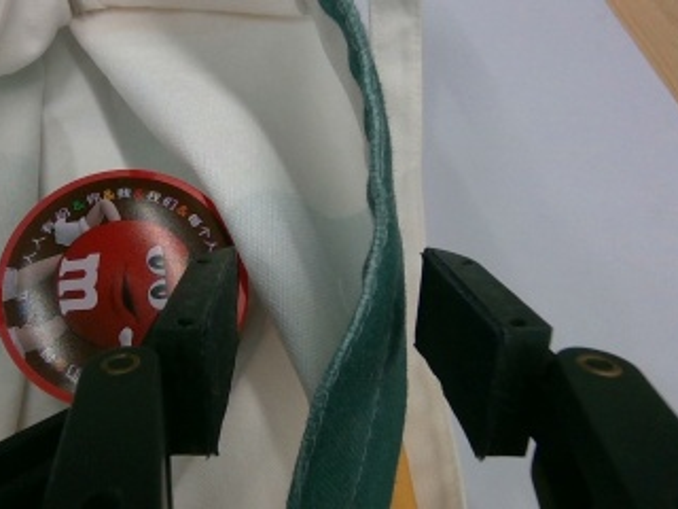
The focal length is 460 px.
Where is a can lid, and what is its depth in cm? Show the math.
Position in the image: (104, 242)
Edges: (10, 357), (176, 179)
Span in the image = sqrt((176 - 10)**2 + (357 - 179)**2) = 243 px
Actual span ~ 6.1 cm
Distance = focal length * actual span / span in the image = 460 * 6.1 / 243 = 11.5 cm
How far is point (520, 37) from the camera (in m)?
0.26
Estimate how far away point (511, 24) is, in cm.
25.6
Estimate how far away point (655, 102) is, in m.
0.26
